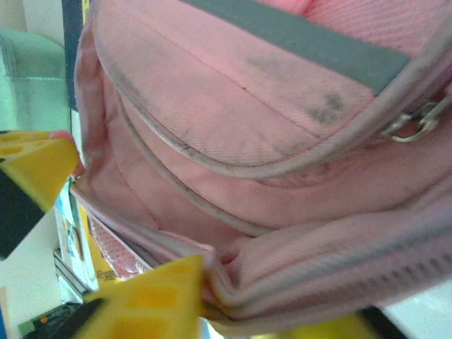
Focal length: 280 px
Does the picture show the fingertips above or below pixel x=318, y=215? below
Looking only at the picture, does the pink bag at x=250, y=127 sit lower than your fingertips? nope
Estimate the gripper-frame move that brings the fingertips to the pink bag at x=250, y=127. right by 0.3 inches, then up by 1.6 inches, then forward by 1.0 inches
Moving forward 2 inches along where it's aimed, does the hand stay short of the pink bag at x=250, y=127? nope
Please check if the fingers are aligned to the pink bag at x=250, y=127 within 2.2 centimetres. nope
